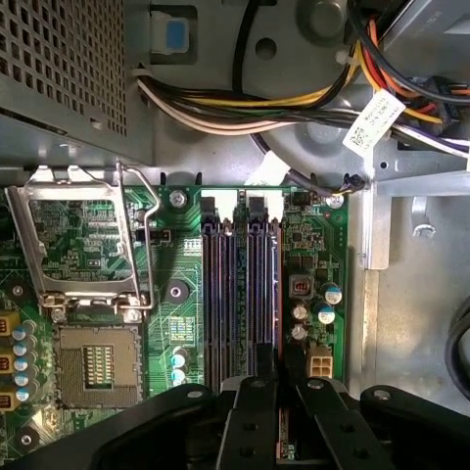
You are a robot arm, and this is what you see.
The power supply lies at roughly 8 cm from the camera.
The z-distance from the camera to the socket is 19 cm.
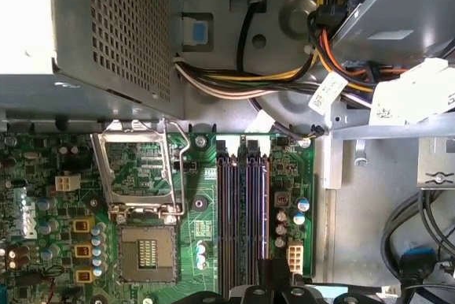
The green motherboard lies at roughly 22 cm from the camera.
The z-distance from the camera to the square silver processor socket is 22 cm.
